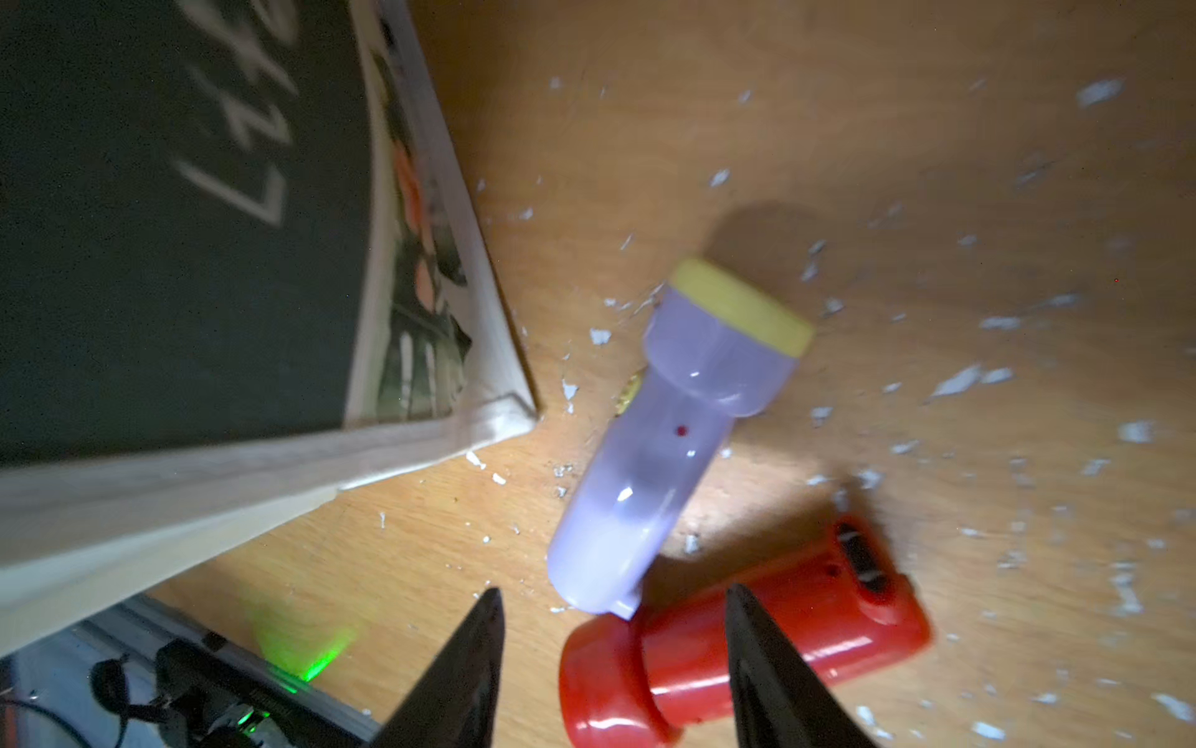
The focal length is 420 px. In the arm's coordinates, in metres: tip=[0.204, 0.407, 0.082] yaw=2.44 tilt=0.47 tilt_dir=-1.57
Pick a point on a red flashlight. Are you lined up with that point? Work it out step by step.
Red flashlight: at (825, 611)
Spot straight below the gripper: (655, 531)
Error right in the picture: about 0.050 m
Error up in the picture: about -0.016 m
Picture right, in the arm's axes = (cos(yaw), sin(yaw)) = (cos(2.44), sin(2.44)) = (-0.764, 0.645)
Picture up, in the arm's axes = (-sin(yaw), cos(yaw)) = (-0.645, -0.764)
Move = error right * picture right + error up * picture up = 0.050 * (-0.764, 0.645) + (-0.016) * (-0.645, -0.764) = (-0.028, 0.044) m
New position = tip + move = (0.204, 0.407) + (-0.028, 0.044) = (0.176, 0.451) m
Distance to move = sqrt((-0.028)^2 + 0.044^2) = 0.052 m
Lined up (within 0.02 m)? 0.052 >= 0.02, so no
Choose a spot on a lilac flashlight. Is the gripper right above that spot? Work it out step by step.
Lilac flashlight: at (673, 439)
Spot straight below the gripper: (655, 531)
Error right in the picture: about 0.005 m
Error up in the picture: about 0.029 m
Picture right, in the arm's axes = (cos(yaw), sin(yaw)) = (cos(2.44), sin(2.44)) = (-0.764, 0.645)
Picture up, in the arm's axes = (-sin(yaw), cos(yaw)) = (-0.645, -0.764)
Move = error right * picture right + error up * picture up = 0.005 * (-0.764, 0.645) + 0.029 * (-0.645, -0.764) = (-0.023, -0.019) m
New position = tip + move = (0.204, 0.407) + (-0.023, -0.019) = (0.181, 0.388) m
Distance to move = sqrt((-0.023)^2 + (-0.019)^2) = 0.030 m
Lined up (within 0.02 m)? 0.030 >= 0.02, so no
